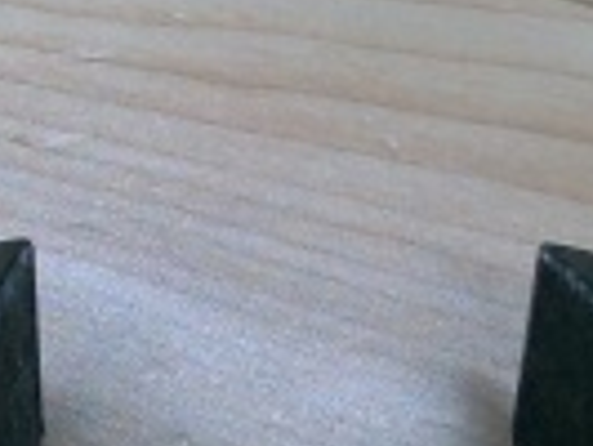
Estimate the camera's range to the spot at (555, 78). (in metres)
The camera is 0.138 metres from the spot at (555, 78).

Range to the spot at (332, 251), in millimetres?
That's 120 millimetres.

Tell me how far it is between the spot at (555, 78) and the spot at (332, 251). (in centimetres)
Looks like 4.3 centimetres.

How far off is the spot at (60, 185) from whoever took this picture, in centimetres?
Roughly 12.2 centimetres.

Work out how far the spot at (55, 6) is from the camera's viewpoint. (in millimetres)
The spot at (55, 6) sits about 138 millimetres away.

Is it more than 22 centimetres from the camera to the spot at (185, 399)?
No

